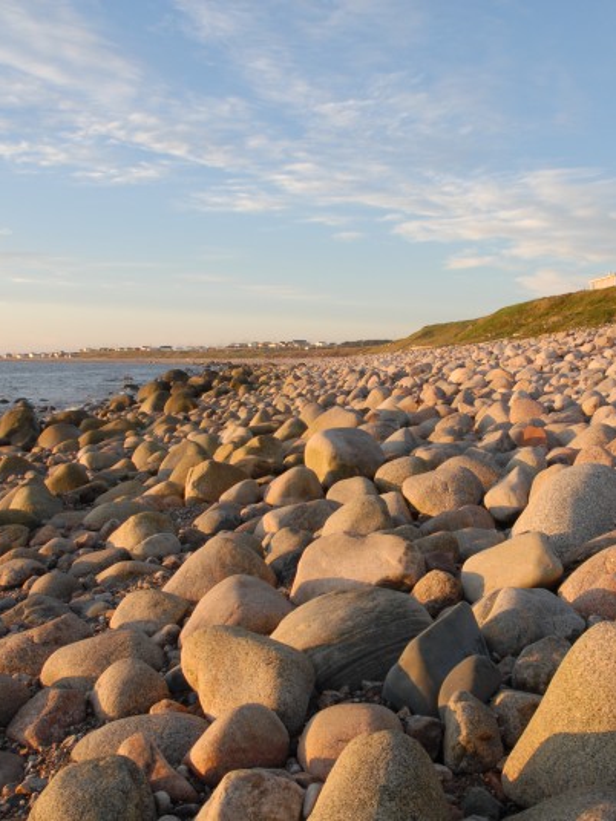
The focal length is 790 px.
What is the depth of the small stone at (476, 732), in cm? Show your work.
Opposite edges: (468, 692), (468, 772)
Actual size ≈ 24.4 cm
Apparent size = 772 − 692 = 80 px
Distance from the camera = focal length × actual size / apparent size = 790 × 24.4 / 80 = 240.9 cm
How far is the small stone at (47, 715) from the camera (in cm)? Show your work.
Opposite edges: (17, 743), (78, 690)
Actual size ≈ 31.4 cm
Apparent size = √((78 − 17)² + (743 − 690)²) = 81 px
Distance from the camera = focal length × actual size / apparent size = 790 × 31.4 / 81 = 306.2 cm
